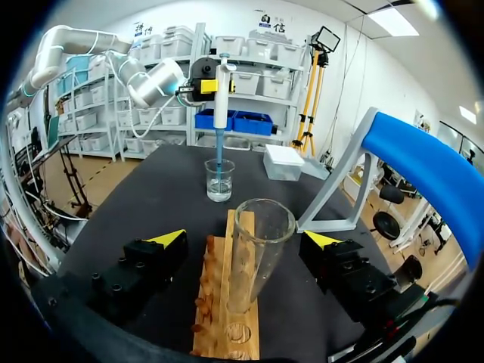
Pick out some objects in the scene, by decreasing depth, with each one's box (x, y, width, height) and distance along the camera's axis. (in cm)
- white storage box: [125, 138, 18, 15], 182.9 cm
- white storage box: [161, 106, 25, 20], 164.8 cm
- white storage box: [138, 108, 23, 18], 160.8 cm
- blue plastic bin: [233, 111, 40, 25], 160.3 cm
- blue plastic bin: [195, 109, 42, 22], 159.6 cm
- white storage box: [118, 110, 22, 17], 157.4 cm
- white storage box: [262, 70, 29, 29], 142.3 cm
- white storage box: [232, 72, 28, 23], 139.0 cm
- white storage box: [247, 39, 28, 21], 127.2 cm
- white storage box: [215, 36, 30, 19], 121.9 cm
- white storage box: [263, 144, 42, 37], 44.6 cm
- glass beaker: [205, 159, 29, 43], 32.7 cm

